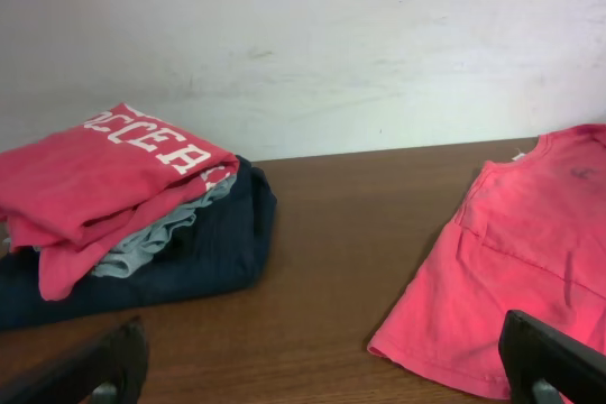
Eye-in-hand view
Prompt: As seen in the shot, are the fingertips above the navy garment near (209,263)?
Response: No.

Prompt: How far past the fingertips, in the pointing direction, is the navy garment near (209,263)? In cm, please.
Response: 20.6 centimetres in the pointing direction.

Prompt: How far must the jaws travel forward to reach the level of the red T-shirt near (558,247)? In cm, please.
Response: I'd say 24.8 centimetres.

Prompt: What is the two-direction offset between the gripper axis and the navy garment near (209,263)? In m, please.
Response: It's 0.108 metres left and 0.126 metres down.

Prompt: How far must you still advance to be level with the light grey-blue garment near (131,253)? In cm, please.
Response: Something like 19.4 centimetres.

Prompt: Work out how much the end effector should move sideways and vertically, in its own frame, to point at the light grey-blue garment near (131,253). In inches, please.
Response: You'd move 6.7 inches left and 4.2 inches down.

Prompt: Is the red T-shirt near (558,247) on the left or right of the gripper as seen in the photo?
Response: Should be right.

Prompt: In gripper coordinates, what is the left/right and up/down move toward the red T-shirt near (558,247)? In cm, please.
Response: You'd move 24.2 centimetres right and 13.5 centimetres down.

